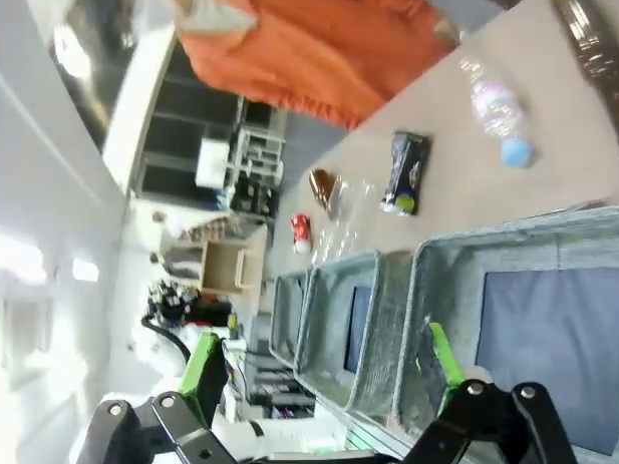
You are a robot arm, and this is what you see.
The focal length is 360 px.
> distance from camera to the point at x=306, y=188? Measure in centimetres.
Depth: 114.8 centimetres.
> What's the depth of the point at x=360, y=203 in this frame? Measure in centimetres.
Close to 75.4 centimetres.
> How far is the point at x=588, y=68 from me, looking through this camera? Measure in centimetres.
23.2 centimetres or so.
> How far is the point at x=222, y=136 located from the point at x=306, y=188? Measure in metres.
~4.958 metres
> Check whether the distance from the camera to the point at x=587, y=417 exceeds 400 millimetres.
no
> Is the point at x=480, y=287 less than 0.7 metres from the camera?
yes
